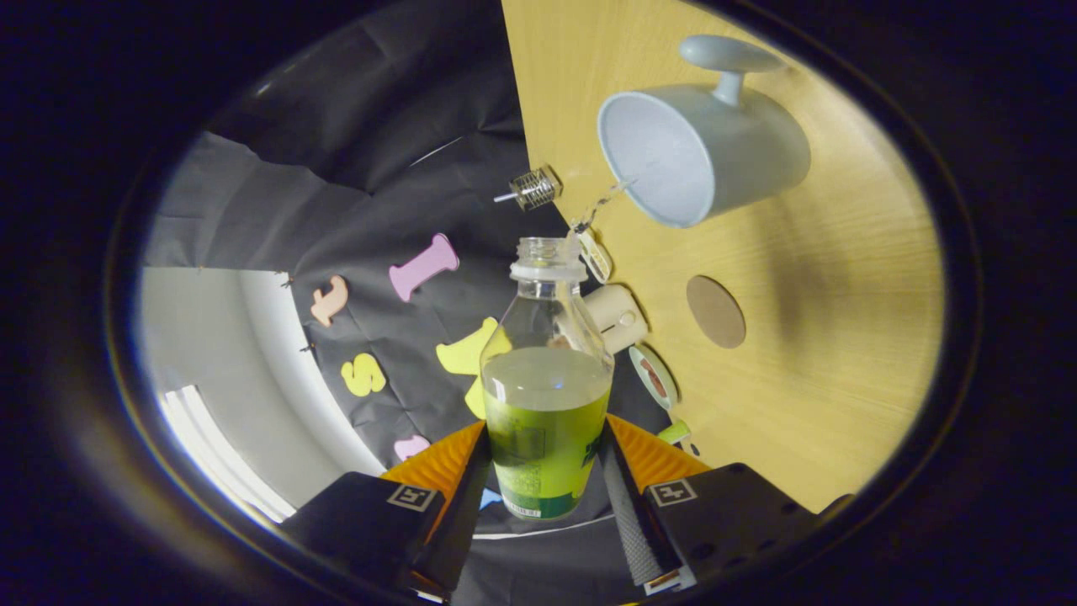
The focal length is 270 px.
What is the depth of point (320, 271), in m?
0.934
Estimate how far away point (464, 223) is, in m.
0.844
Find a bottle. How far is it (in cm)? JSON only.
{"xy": [543, 360], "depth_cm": 10.4}
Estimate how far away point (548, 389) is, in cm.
10.0
